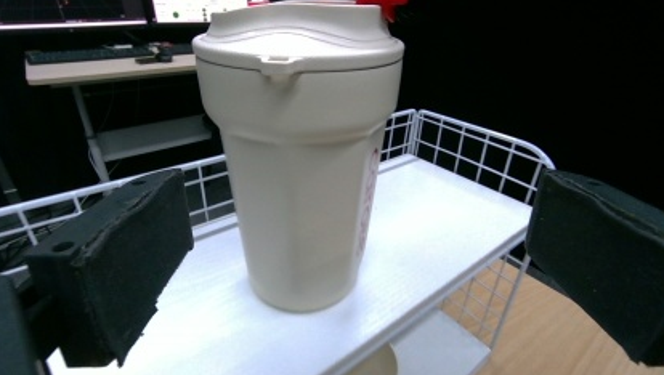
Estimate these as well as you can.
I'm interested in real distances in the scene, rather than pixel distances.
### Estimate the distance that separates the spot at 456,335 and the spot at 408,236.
218 mm

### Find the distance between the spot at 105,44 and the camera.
1671 mm

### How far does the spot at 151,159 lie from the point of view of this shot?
2081 mm

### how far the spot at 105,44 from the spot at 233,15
1968 mm

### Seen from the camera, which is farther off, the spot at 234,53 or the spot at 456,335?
the spot at 456,335

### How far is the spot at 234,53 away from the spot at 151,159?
2223 mm

